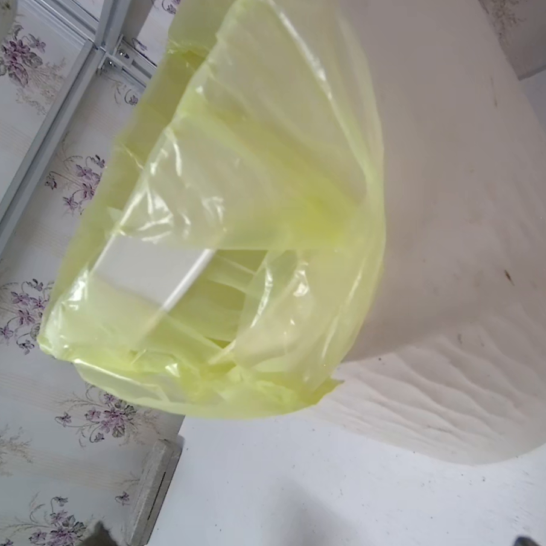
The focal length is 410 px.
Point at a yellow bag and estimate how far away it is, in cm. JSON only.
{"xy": [242, 171], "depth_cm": 10.8}
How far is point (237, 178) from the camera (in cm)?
10.9
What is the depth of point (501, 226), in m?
0.174
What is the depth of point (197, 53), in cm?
29.7
